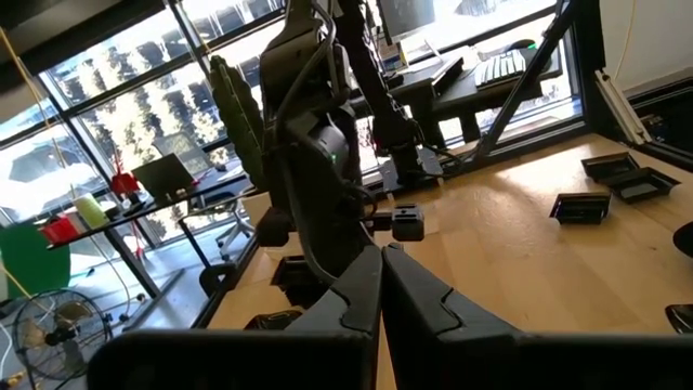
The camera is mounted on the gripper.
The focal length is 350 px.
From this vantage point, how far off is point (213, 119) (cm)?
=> About 328.8 centimetres from the camera.
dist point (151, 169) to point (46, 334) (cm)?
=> That's roughly 119.1 centimetres.
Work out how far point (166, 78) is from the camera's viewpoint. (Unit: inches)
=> Roughly 126.5 inches.
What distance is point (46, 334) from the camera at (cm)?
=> Estimated at 211.6 centimetres.
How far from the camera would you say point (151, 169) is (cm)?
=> Somewhere near 212.7 centimetres.
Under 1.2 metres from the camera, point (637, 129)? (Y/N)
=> Y
